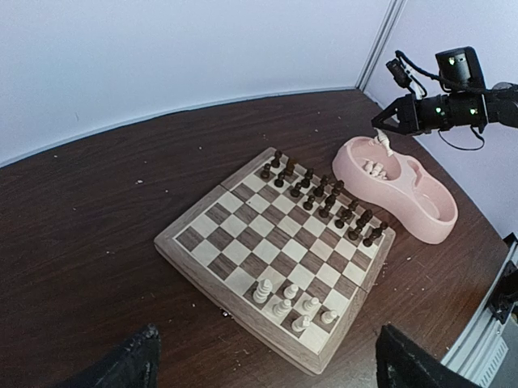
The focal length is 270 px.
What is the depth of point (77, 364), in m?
0.25
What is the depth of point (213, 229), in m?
0.39
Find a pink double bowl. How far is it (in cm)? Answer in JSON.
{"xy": [410, 193], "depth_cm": 48.5}
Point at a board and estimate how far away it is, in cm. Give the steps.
Location: (248, 234)
Endpoints: (205, 195), (359, 309)
Size in the image = √((359 - 205)² + (309 - 195)²) = 192 px
Physical size ≈ 28.7 cm
Depth = focal length × physical size / size in the image = 270 × 28.7 / 192 = 40.4 cm
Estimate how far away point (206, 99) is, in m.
0.62
